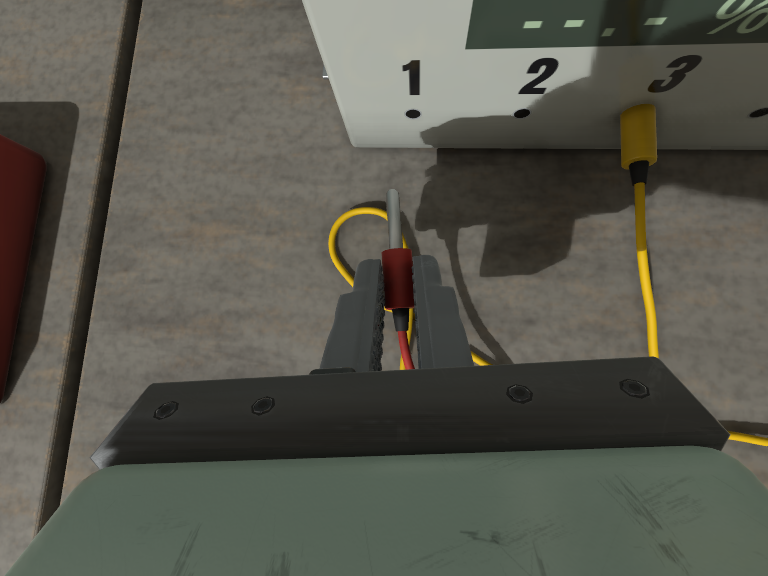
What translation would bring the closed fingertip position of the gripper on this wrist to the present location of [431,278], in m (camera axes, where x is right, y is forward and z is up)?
(0.012, -0.026, -0.002)

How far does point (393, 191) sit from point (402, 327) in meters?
0.06

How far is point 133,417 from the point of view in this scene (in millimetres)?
73

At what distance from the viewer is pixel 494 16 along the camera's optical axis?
127 mm

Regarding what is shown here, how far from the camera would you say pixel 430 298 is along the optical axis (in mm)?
124

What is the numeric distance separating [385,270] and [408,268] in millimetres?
10

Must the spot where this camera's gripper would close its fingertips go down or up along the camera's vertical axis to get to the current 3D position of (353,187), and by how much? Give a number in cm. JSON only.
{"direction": "up", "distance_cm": 5.7}

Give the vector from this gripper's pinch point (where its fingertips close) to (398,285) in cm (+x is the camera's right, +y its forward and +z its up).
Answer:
(0.0, -0.8, -0.4)

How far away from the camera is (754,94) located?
6.18 inches

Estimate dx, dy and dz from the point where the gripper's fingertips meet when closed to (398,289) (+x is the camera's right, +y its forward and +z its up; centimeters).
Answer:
(0.0, -0.9, -0.6)

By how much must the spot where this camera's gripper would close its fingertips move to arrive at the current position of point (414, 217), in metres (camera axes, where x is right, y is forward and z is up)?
(0.012, 0.051, 0.037)

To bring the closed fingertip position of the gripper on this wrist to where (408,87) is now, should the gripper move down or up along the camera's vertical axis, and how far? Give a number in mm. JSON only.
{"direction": "up", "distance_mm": 87}

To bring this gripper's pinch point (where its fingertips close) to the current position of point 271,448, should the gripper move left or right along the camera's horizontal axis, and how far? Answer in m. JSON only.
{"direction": "left", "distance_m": 0.026}

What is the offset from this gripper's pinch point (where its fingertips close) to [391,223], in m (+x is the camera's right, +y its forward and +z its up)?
(-0.003, 0.000, 0.024)

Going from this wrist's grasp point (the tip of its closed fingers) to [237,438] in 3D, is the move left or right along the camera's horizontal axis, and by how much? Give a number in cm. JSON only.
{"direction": "left", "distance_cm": 3.4}

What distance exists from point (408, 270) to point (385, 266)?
1.0 cm

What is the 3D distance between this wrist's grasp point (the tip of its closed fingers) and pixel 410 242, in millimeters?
55

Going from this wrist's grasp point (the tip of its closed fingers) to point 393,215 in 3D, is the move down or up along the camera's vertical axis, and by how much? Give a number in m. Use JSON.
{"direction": "up", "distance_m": 0.028}

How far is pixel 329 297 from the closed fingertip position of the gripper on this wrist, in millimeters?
64

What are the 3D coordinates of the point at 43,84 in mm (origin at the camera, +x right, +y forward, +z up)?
(-240, 253, 143)
